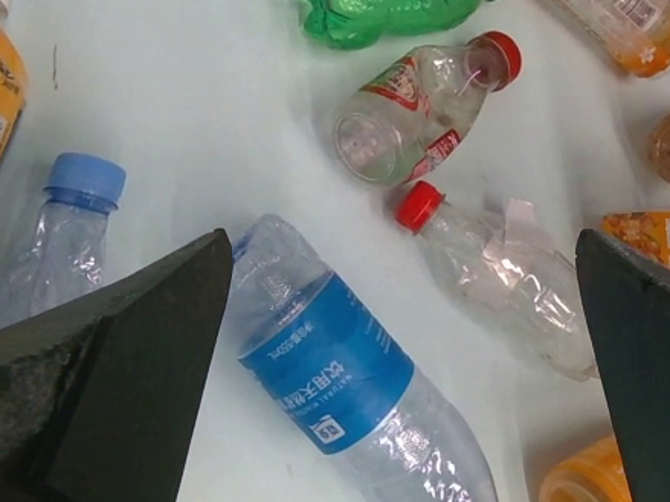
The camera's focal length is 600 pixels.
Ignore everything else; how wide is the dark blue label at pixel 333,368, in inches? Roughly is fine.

2 in.

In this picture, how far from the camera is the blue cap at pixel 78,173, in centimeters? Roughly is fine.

27 cm.

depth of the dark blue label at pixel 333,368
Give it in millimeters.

273 mm.

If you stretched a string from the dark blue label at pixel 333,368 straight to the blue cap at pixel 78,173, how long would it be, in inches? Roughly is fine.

6 in.

